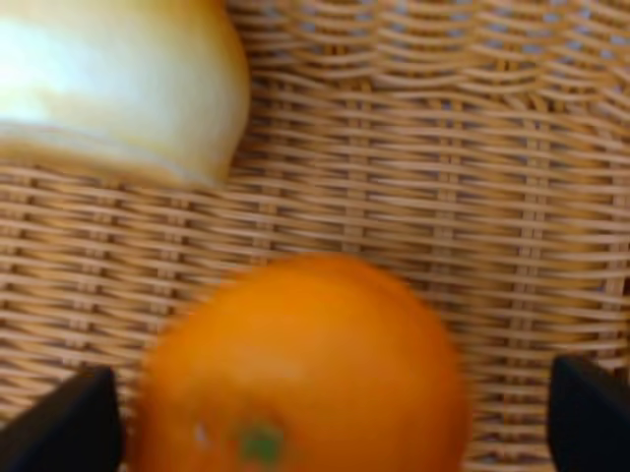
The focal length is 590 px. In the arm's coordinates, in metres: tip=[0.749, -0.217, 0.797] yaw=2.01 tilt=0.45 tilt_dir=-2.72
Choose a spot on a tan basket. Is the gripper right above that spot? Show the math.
Tan basket: at (420, 176)
Going straight down, the gripper lands at: (336, 392)
Error right in the image ≈ 0.030 m
Error up in the image ≈ 0.054 m
Image right, in the arm's axes = (cos(yaw), sin(yaw)) = (cos(2.01), sin(2.01)) = (-0.425, 0.905)
Image up, in the arm's axes = (-sin(yaw), cos(yaw)) = (-0.905, -0.425)
Move = error right × image right + error up × image up = 0.030 × (-0.425, 0.905) + 0.054 × (-0.905, -0.425) = (-0.062, 0.004) m
Goal = tip + move = (0.749, -0.217) + (-0.062, 0.004) = (0.687, -0.213) m
Distance to move = √((-0.062)² + 0.004²) = 0.062 m
Lined up (within 0.02 m)? 0.062 ≥ 0.02, so no
